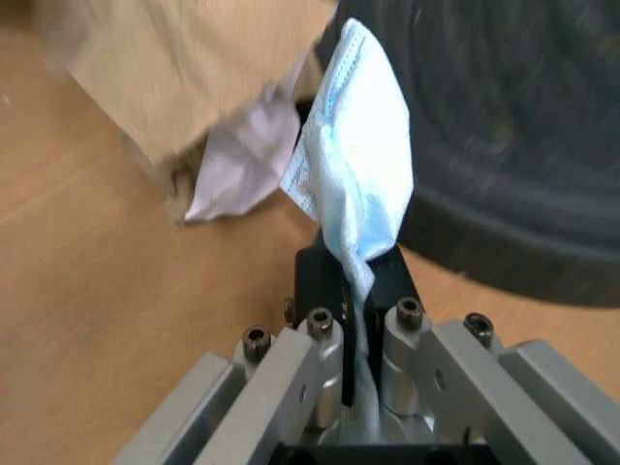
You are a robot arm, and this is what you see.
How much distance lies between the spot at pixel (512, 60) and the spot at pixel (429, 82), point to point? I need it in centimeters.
4.3 centimetres.
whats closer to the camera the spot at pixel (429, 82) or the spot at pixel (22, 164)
The spot at pixel (429, 82).
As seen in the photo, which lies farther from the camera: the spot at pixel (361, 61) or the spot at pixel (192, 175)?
The spot at pixel (192, 175).
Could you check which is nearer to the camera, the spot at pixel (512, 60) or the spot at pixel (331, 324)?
The spot at pixel (331, 324).
